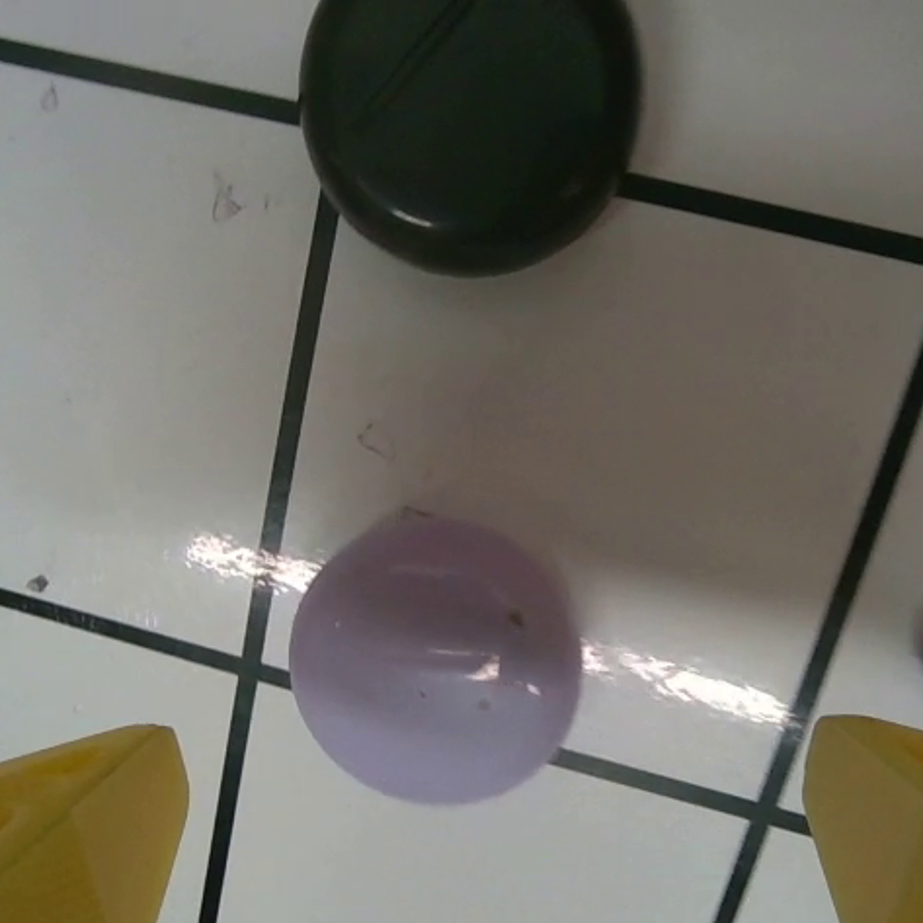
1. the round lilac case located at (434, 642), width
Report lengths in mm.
49
